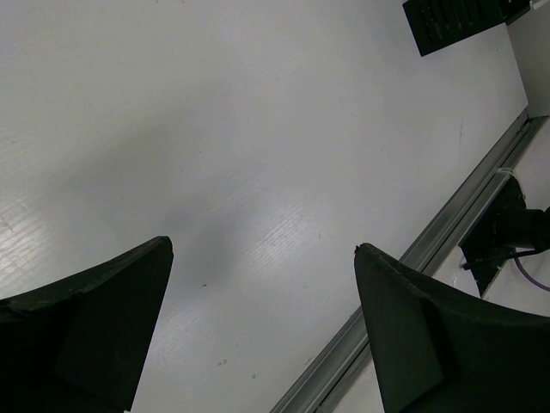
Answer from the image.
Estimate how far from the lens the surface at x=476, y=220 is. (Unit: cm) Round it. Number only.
54
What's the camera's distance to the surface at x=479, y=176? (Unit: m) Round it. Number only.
0.56
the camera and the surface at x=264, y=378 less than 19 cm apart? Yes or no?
no
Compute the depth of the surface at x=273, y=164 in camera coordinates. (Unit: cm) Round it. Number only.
35
